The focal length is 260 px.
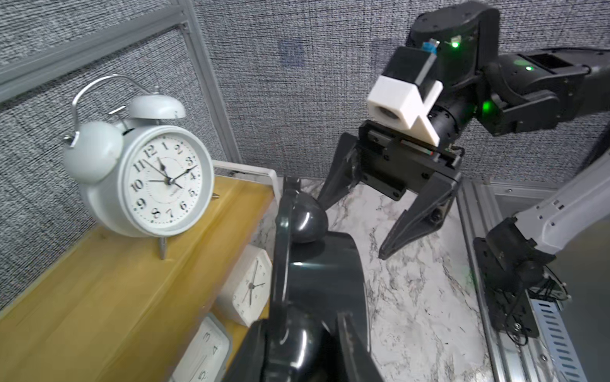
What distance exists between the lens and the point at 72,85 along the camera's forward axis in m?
0.451

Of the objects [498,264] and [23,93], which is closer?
[23,93]

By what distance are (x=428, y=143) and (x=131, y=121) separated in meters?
0.273

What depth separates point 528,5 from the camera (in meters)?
0.507

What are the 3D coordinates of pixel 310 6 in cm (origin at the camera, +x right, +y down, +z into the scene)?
(1.3, -40.1, 59.2)

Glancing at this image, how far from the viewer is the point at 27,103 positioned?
39.3cm

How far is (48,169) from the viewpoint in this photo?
17.01 inches

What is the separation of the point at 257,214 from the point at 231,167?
70mm

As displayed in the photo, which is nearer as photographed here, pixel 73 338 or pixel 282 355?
pixel 282 355

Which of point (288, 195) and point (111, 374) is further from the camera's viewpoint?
point (111, 374)

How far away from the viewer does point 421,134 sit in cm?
23.6

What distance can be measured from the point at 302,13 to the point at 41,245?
680mm

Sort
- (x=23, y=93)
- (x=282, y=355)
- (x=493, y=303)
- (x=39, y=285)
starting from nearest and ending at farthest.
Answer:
1. (x=282, y=355)
2. (x=39, y=285)
3. (x=23, y=93)
4. (x=493, y=303)

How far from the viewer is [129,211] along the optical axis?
21.5 centimetres

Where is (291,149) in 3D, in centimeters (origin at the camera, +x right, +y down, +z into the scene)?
(-4.3, -13.0, 85.9)

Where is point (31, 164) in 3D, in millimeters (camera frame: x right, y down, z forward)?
(-449, -42, 410)

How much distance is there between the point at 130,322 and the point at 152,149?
0.143 m

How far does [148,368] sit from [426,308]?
1.662 ft

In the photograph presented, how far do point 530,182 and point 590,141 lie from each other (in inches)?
5.72

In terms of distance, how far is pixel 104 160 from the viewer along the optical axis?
0.195 meters

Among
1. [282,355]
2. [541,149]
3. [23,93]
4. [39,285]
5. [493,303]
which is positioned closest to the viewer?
[282,355]

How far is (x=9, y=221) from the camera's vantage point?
391 millimetres

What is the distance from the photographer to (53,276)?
0.867 feet
